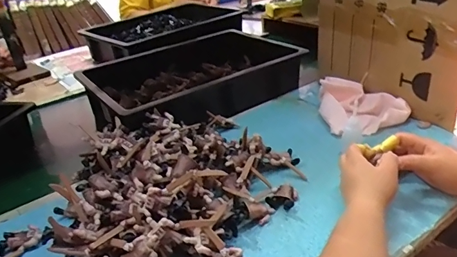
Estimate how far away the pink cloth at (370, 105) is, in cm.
79.7
